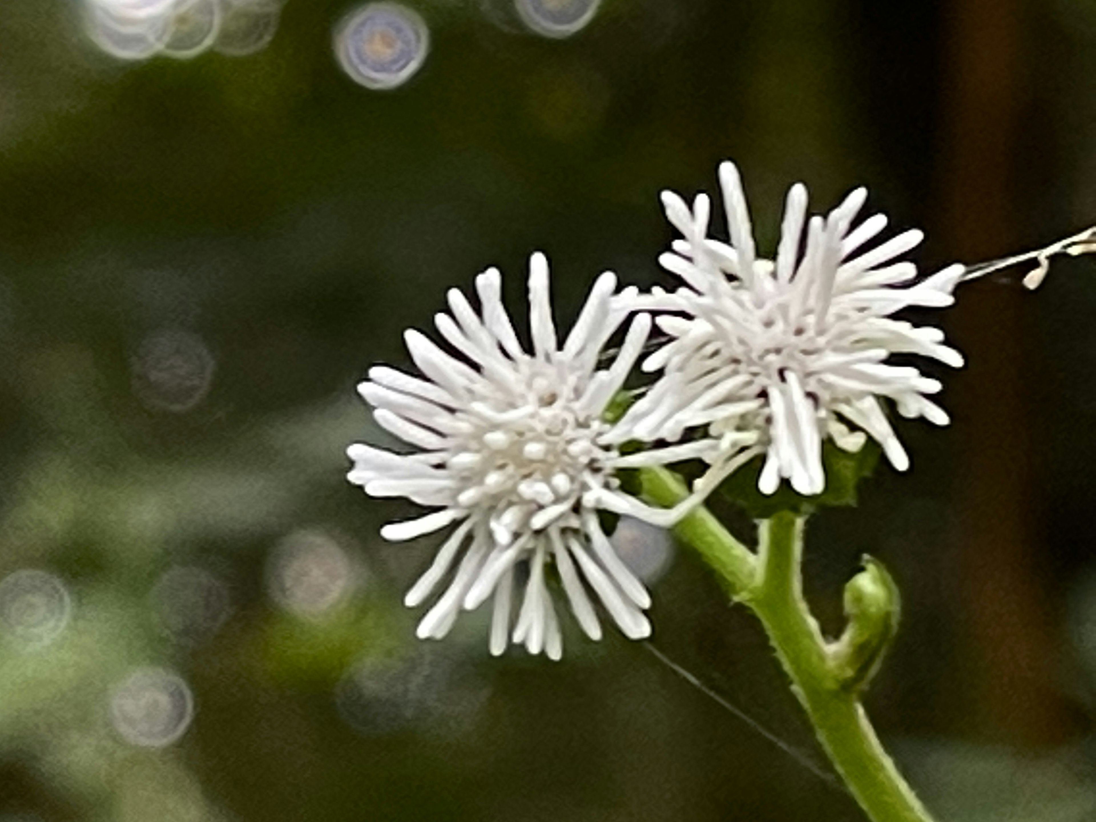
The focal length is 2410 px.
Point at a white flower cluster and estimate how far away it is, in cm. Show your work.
Position in the image: (703, 404)
Edge pixels: (383, 532), (961, 269)
Size in the image = √((961 − 383)² + (532 − 269)²) = 635 px
Actual size ≈ 1.6 cm
Distance from the camera = focal length × actual size / size in the image = 2410 × 1.6 / 635 = 6.1 cm
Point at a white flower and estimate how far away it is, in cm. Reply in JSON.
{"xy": [515, 465], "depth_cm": 6.2}
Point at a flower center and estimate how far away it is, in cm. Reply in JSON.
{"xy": [527, 456], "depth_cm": 6.2}
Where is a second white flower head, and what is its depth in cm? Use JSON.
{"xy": [789, 336], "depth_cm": 6.0}
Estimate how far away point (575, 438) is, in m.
0.06
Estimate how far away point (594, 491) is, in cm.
6.0
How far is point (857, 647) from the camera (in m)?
0.06
